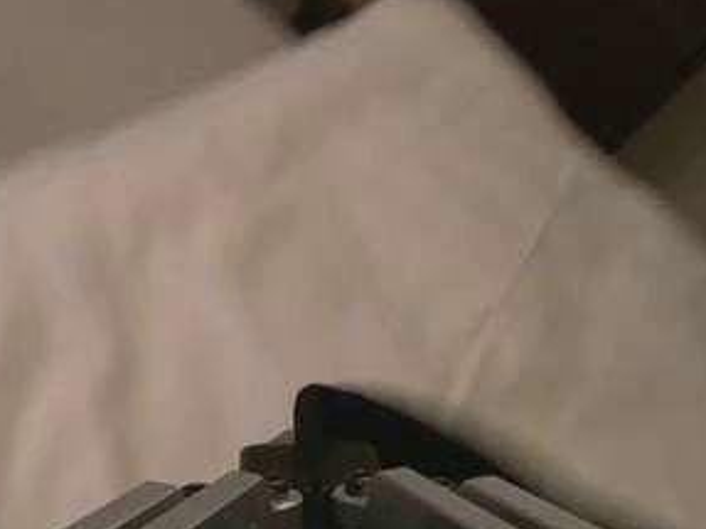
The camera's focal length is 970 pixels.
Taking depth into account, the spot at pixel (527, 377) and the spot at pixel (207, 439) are 14.0 inches apart.
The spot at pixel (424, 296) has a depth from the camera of 30.5 inches.
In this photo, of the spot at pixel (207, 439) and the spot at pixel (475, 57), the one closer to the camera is the spot at pixel (207, 439).
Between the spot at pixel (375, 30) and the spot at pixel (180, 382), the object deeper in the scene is the spot at pixel (375, 30).
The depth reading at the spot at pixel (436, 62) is 52.2 inches.
